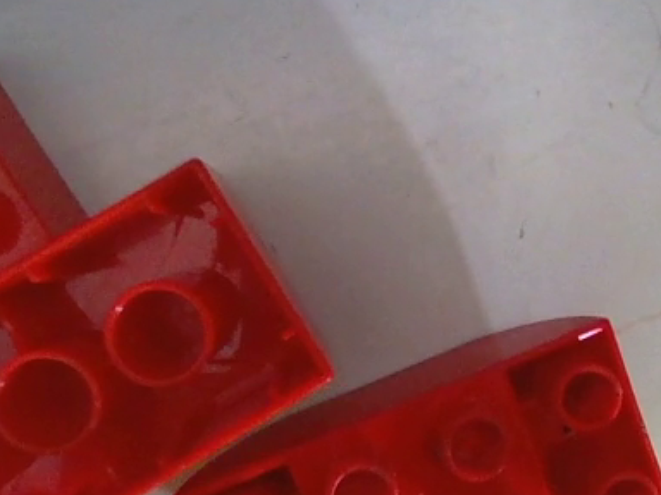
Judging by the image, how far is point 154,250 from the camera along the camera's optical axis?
86 millimetres

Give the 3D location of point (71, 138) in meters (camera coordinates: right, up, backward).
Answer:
(-0.037, 0.016, -0.104)

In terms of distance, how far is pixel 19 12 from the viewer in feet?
0.341

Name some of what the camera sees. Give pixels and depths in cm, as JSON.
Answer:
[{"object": "table", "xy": [627, 98], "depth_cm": 10.6}]

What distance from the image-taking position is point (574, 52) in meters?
0.105

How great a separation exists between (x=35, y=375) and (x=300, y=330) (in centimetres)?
3.2

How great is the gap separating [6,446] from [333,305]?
47 mm

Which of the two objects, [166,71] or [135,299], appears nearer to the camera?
[135,299]

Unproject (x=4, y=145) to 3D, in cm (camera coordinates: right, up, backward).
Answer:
(-4.0, 1.2, -8.9)

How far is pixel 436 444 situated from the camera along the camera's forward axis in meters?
0.086

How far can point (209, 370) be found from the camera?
8.4 centimetres

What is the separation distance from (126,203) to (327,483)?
4.2 centimetres

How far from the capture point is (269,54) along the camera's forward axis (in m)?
0.105

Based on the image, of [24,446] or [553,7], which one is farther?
[553,7]

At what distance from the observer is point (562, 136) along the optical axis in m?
0.106

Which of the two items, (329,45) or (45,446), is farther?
(329,45)

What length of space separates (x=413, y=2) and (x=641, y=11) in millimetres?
36

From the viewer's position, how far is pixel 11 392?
84mm
